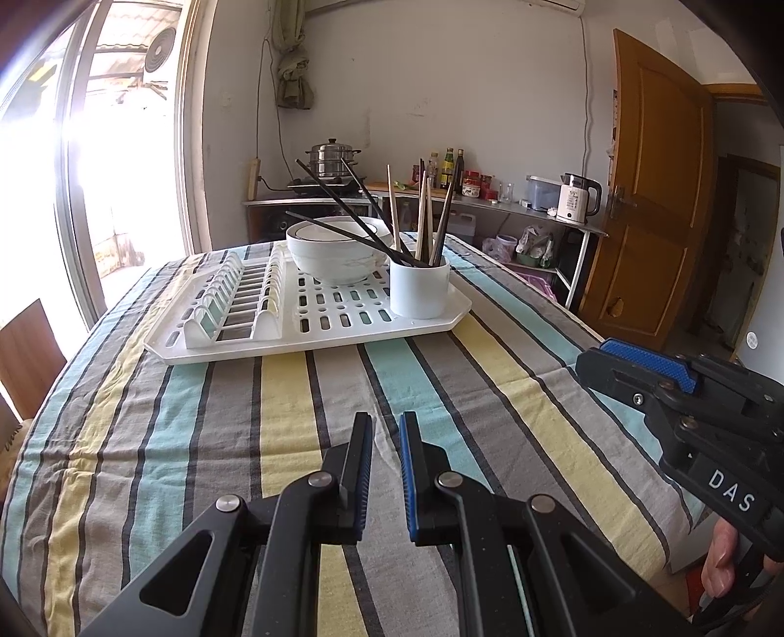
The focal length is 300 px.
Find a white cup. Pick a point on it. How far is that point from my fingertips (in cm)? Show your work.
Where the fingertips would meet: pixel (388, 421), depth ≈ 13.1 cm
White cup: pixel (417, 290), depth ≈ 31.5 cm
Forward = object depth − fingertip depth = 31.5 − 13.1 = 18.4 cm
Right of the fingertips ≈ 3.1 cm
Down from the fingertips ≈ -9.0 cm
Straight-line distance = √(forward² + right² + down²) = √(18.4² + 3.1² + (-9.0)²) = 20.7 cm
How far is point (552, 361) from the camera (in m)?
0.298
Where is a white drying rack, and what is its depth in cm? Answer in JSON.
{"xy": [238, 308], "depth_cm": 35.4}
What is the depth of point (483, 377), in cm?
27.5
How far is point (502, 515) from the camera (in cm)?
6.7
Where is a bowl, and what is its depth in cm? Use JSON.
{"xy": [336, 259], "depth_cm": 35.9}
